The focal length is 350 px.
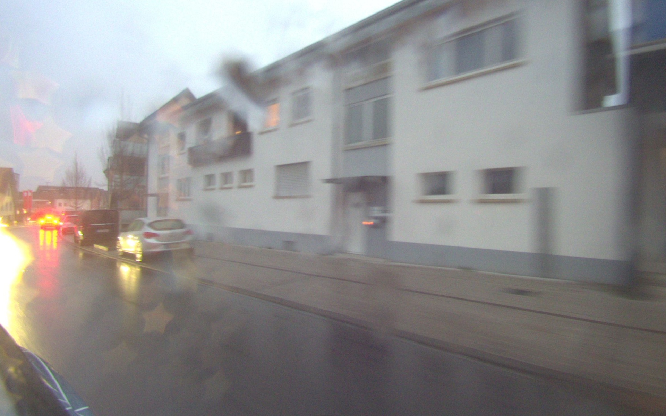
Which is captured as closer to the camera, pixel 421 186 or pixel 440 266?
pixel 440 266

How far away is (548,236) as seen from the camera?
7441 millimetres

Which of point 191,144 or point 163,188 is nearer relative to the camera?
point 191,144

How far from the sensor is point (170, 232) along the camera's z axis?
1165 centimetres

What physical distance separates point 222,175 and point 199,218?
10.2 ft

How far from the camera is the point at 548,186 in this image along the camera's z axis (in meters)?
7.45

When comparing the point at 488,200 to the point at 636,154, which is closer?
the point at 636,154

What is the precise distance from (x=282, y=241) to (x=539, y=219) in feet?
29.9

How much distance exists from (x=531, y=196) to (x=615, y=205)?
1.47 meters

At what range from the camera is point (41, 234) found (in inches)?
1697

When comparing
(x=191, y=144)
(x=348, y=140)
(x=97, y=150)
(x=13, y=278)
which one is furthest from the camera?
(x=191, y=144)

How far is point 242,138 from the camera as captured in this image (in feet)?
50.7

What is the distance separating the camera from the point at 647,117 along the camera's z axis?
568 cm

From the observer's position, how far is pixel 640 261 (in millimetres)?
5705

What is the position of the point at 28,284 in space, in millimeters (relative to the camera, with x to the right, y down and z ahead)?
(-6637, 1665, 7676)

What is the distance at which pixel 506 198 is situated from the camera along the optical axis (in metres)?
8.07

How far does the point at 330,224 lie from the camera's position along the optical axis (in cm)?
1203

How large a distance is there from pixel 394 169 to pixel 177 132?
53.0 ft

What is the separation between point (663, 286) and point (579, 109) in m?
3.53

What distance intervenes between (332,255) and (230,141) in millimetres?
8852

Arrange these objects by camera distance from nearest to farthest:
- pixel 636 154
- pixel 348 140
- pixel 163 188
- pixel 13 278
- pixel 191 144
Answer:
pixel 636 154, pixel 13 278, pixel 348 140, pixel 191 144, pixel 163 188

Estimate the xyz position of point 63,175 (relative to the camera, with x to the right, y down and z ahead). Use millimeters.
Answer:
(-26629, -3065, 34894)

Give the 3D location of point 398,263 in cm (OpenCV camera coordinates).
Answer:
(203, 158, 995)
